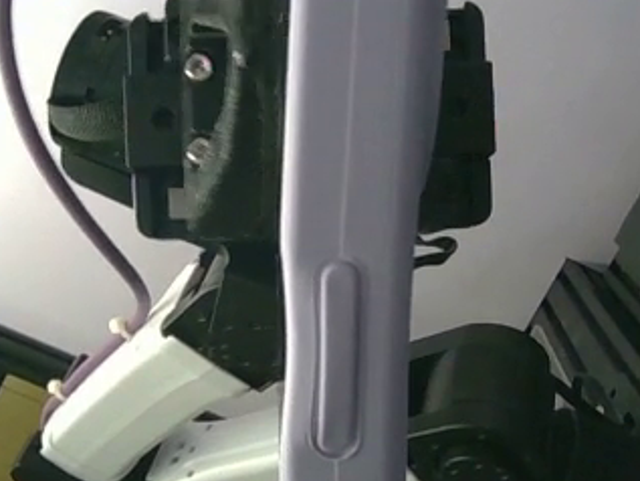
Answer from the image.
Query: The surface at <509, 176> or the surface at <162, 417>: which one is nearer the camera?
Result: I'd say the surface at <162, 417>.
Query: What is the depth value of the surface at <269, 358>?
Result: Maybe 35.1cm.
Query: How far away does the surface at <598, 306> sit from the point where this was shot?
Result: It's roughly 59.8cm from the lens.
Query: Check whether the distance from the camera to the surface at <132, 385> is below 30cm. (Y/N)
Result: N
